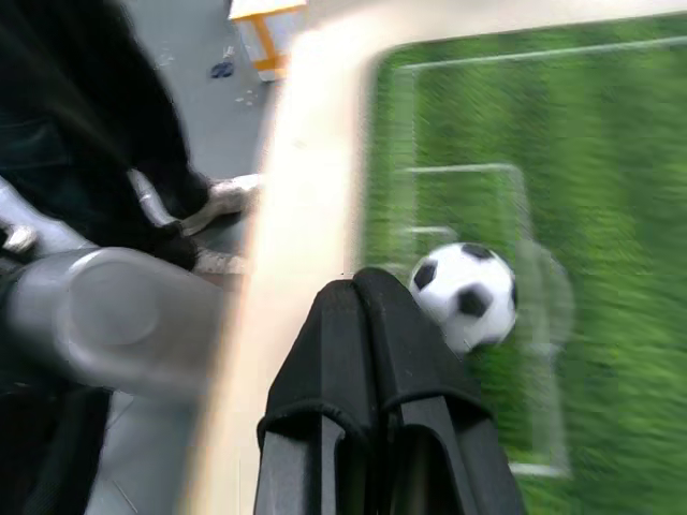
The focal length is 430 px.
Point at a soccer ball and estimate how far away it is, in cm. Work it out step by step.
Position in the image: (464, 289)
Endpoints: (437, 249), (503, 339)
Apparent size = sqrt((503 - 437)^2 + (339 - 249)^2) = 112 px
True size ≈ 2.3 cm
Depth = focal length * true size / apparent size = 430 * 2.3 / 112 = 8.8 cm
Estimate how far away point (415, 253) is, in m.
0.111
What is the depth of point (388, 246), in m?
0.114
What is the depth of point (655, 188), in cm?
10.8
